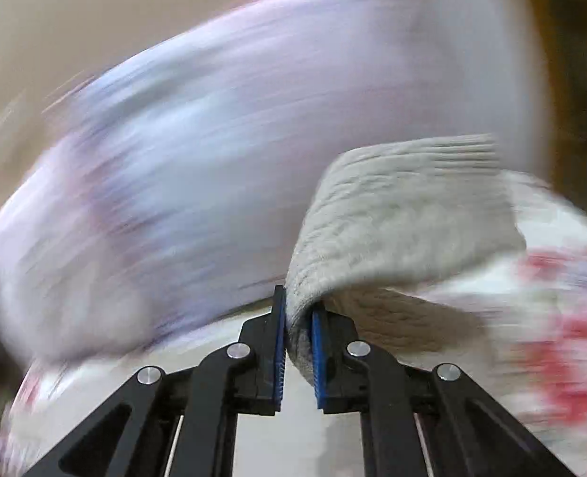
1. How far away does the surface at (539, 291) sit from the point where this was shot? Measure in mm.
roughly 194 millimetres
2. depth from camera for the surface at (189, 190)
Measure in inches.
roughly 12.7 inches
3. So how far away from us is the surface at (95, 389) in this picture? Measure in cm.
roughly 34.5 centimetres
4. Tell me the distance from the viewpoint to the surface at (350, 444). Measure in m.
roughly 0.184 metres
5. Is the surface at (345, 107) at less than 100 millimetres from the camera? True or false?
false
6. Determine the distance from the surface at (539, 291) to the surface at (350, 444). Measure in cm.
roughly 21.3 centimetres
